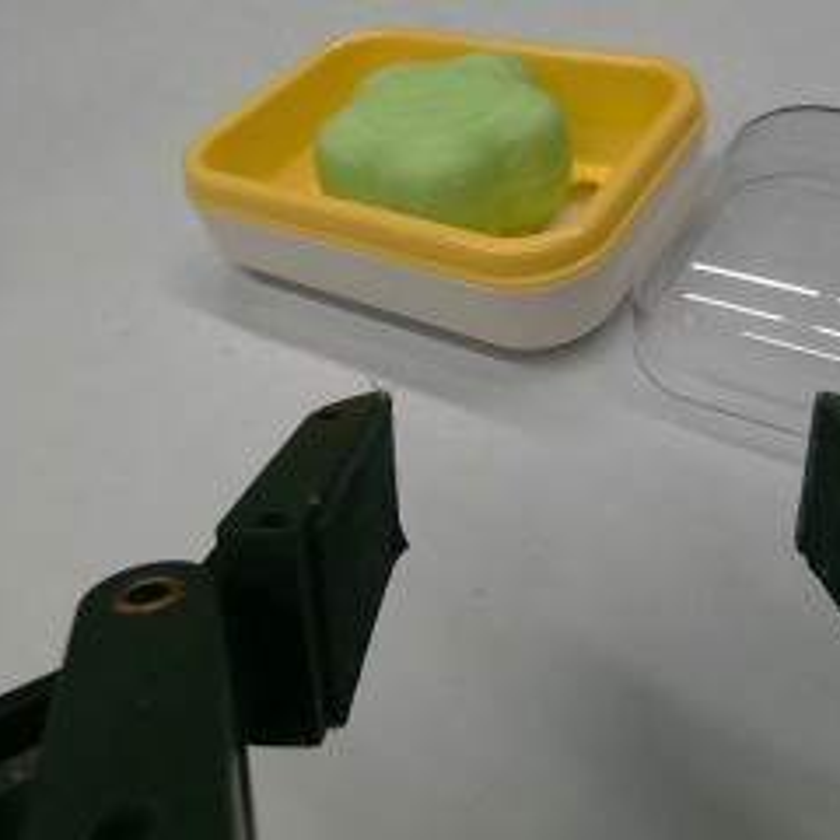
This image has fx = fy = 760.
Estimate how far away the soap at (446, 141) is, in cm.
19.0
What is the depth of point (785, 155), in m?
0.229
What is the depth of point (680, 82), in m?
0.198
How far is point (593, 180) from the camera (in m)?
0.220
